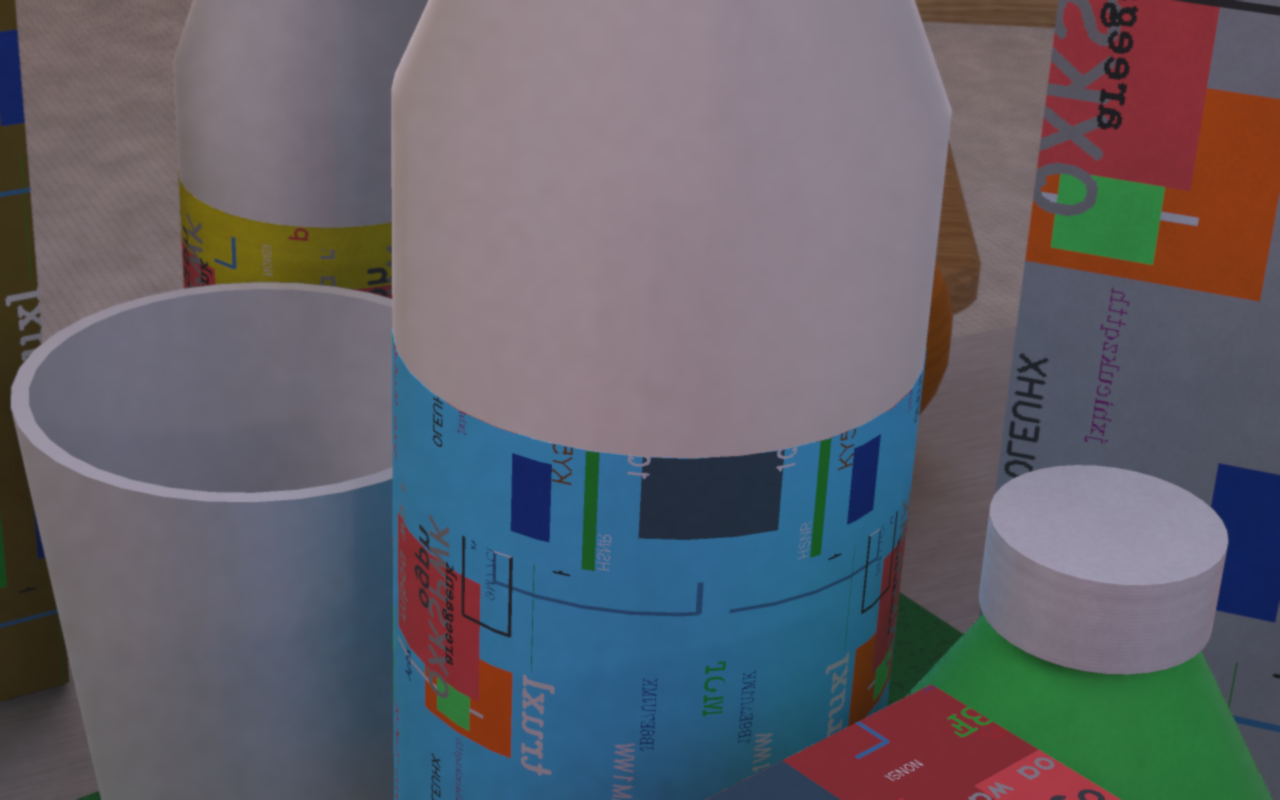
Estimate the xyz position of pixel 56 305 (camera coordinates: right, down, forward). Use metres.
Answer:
(-0.578, -0.094, 2.369)

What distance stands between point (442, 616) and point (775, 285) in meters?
0.073

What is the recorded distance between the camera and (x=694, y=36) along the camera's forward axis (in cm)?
29.1

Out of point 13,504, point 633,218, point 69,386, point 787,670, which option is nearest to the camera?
point 633,218

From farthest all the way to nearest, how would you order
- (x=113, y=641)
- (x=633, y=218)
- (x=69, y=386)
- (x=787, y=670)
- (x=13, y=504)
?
(x=13, y=504)
(x=69, y=386)
(x=113, y=641)
(x=787, y=670)
(x=633, y=218)

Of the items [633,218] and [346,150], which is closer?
[633,218]

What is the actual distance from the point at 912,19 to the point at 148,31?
290.0cm

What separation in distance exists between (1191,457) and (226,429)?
18.2 cm

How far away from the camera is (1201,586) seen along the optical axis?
296 mm

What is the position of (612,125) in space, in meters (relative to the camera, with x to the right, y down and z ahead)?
(-0.003, -0.034, 0.292)

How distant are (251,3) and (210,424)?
0.264 ft

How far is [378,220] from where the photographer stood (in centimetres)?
45.8

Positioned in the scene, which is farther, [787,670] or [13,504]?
[13,504]

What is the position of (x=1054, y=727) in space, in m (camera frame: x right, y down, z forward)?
(0.052, 0.041, 0.301)

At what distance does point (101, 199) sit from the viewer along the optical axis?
8.557 ft

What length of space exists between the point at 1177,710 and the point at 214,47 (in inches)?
9.23

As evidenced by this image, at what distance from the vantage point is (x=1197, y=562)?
29.6 cm

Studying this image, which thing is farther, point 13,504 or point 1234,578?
point 13,504

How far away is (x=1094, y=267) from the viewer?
0.399 metres

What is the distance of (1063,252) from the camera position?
1.310 ft

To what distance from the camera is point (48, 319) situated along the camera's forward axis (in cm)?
234.1

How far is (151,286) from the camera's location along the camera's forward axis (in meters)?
2.418
